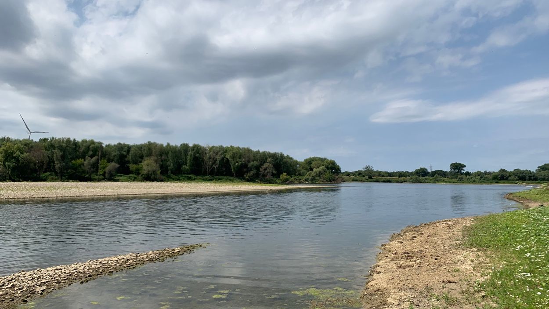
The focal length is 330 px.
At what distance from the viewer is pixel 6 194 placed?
59375 millimetres

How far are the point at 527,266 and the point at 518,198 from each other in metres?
71.5

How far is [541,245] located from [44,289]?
2105 centimetres

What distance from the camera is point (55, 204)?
48.8 m

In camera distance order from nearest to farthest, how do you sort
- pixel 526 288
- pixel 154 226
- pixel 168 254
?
1. pixel 526 288
2. pixel 168 254
3. pixel 154 226

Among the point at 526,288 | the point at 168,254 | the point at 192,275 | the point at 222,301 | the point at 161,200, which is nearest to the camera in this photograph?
the point at 526,288

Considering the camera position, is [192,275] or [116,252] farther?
[116,252]

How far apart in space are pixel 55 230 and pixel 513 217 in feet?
123

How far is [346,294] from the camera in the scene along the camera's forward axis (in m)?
13.7

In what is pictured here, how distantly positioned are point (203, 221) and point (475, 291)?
28.9 metres

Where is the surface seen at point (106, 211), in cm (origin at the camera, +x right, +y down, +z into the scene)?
(-2151, 729, 4234)

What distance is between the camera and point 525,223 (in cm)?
2105

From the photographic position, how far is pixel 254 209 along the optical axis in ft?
159

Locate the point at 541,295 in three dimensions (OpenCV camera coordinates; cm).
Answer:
(751, 395, 932)

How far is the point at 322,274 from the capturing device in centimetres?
1667

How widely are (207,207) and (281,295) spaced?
125 ft

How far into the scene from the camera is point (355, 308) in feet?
40.0

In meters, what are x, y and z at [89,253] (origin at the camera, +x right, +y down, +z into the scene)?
(-11.59, 6.23, 20.80)

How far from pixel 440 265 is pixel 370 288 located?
408 cm

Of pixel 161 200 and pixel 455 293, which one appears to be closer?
pixel 455 293

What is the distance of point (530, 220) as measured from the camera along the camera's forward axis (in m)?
21.6

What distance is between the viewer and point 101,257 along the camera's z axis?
19875 mm

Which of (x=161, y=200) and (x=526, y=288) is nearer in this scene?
(x=526, y=288)
